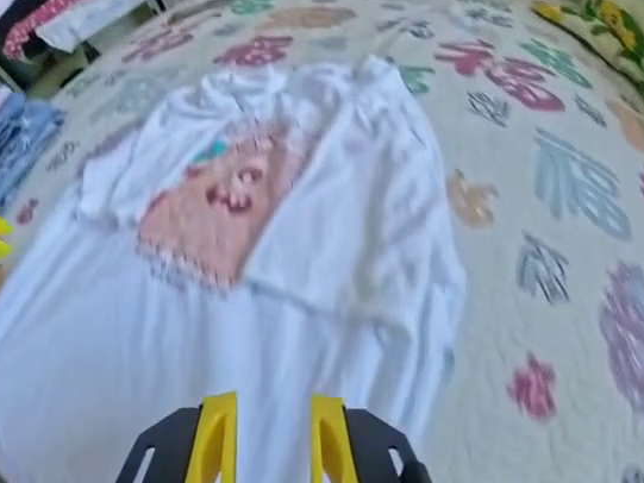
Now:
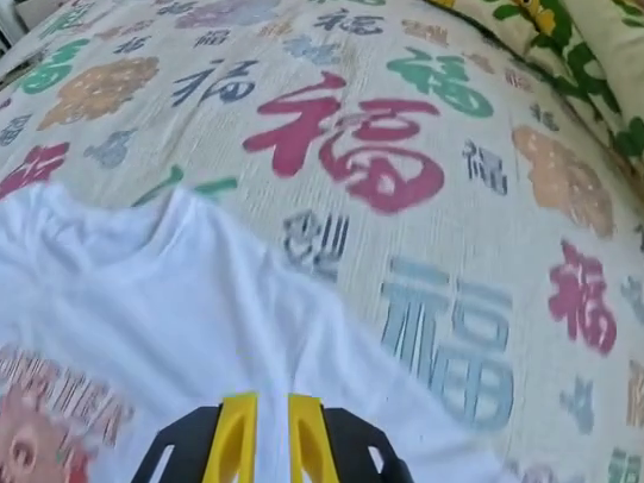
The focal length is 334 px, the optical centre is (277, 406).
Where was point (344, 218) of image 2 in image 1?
[506, 105]
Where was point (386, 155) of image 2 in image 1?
[527, 88]
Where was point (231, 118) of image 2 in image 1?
[422, 47]
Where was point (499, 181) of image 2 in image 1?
[601, 123]
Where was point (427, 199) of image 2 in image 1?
[556, 114]
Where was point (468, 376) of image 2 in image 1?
[598, 203]
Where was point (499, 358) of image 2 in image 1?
[615, 204]
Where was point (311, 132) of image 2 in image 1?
[477, 66]
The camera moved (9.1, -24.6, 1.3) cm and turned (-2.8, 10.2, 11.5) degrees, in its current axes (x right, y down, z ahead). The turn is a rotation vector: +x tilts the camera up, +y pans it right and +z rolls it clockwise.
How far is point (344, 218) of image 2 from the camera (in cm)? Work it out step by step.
Match in image 1: (506, 105)
Lens distortion: too large to triangulate
Depth ≈ 23.4 cm
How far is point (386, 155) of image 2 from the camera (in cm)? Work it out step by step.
Match in image 1: (527, 88)
Lens distortion: too large to triangulate
Depth ≈ 24.0 cm
